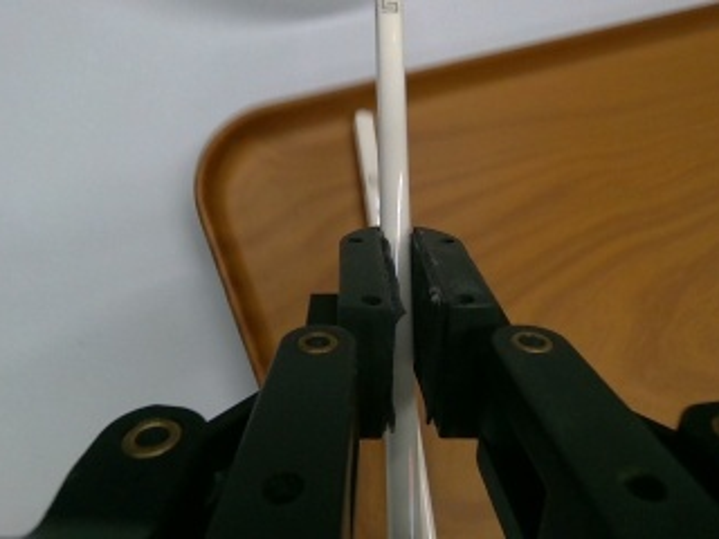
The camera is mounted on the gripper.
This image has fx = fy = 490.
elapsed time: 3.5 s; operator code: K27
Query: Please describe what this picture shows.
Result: A black gripper holds a slender white stick resembling a chopstick above a brown wood-grained tray, on which a similar stick lies, with a pale surface surrounding the tray.
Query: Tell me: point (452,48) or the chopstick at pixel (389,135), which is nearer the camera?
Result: chopstick at pixel (389,135)
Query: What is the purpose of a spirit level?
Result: A spirit level is used to check whether a surface is horizontal or vertical.
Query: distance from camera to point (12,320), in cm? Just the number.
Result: 14.6
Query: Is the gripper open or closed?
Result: The gripper is closed on an object.
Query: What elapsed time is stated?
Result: The stated elapsed time is 3.5 s.
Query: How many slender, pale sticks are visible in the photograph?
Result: Two sticks
